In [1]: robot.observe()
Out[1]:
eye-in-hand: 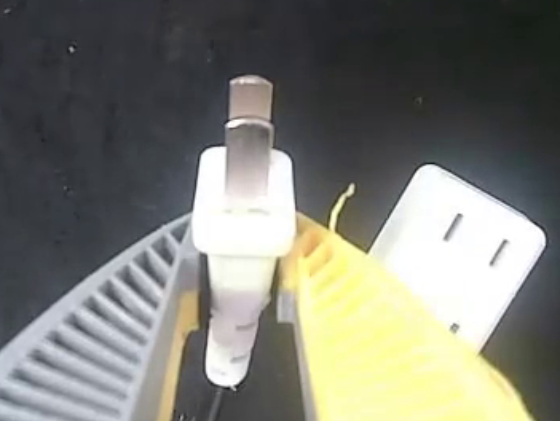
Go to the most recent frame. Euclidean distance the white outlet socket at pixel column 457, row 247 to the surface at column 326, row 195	3.5 cm
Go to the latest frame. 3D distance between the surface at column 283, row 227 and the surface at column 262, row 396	8.2 cm
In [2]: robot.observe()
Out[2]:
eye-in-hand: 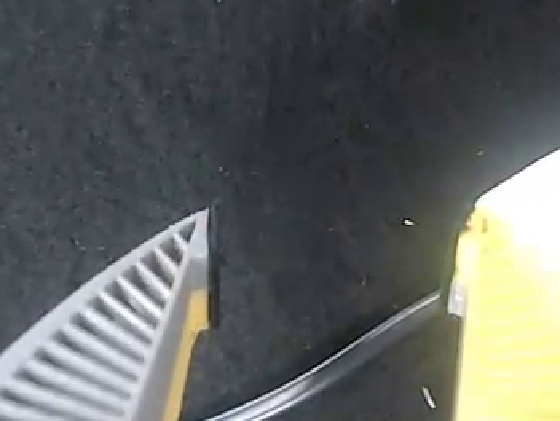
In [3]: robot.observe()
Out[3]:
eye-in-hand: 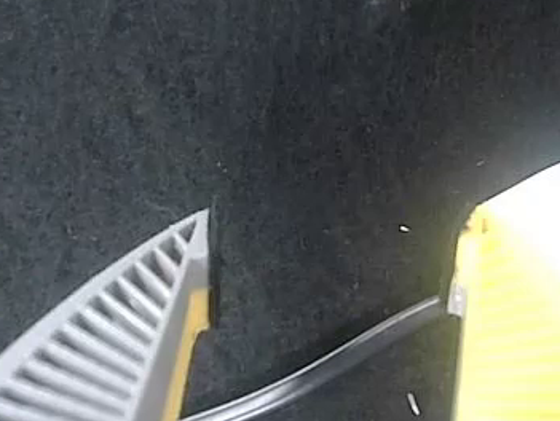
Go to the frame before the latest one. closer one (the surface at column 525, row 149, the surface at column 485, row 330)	the surface at column 485, row 330
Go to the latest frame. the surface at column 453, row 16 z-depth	13.8 cm
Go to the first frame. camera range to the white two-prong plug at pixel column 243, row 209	11.5 cm
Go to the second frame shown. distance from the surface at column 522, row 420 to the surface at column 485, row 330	1.7 cm
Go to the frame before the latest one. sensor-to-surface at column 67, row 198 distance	14.9 cm
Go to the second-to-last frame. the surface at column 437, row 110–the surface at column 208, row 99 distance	4.6 cm
